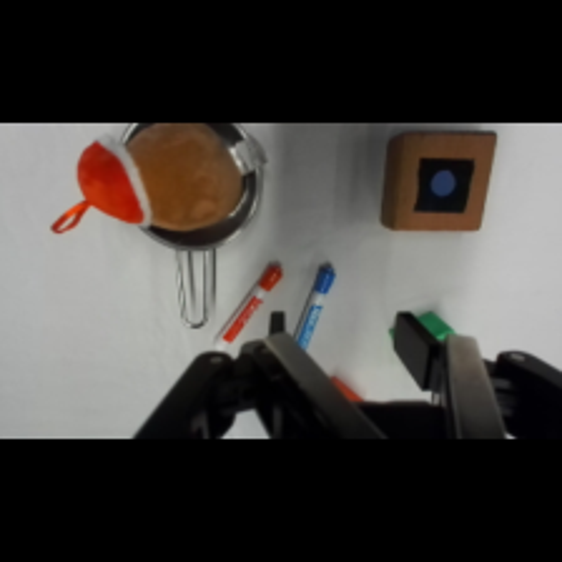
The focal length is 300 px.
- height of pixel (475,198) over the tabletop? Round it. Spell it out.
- Four centimetres
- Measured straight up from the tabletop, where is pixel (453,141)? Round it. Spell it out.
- Four centimetres
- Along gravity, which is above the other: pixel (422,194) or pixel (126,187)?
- Pixel (126,187)
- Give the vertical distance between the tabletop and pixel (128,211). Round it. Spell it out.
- Nine centimetres
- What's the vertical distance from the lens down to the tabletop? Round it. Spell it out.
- Thirty-four centimetres
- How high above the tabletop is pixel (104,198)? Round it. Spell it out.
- Nine centimetres
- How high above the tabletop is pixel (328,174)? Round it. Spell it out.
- Zero centimetres
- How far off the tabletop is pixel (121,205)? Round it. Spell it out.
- Nine centimetres
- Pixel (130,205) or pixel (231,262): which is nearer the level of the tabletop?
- Pixel (231,262)
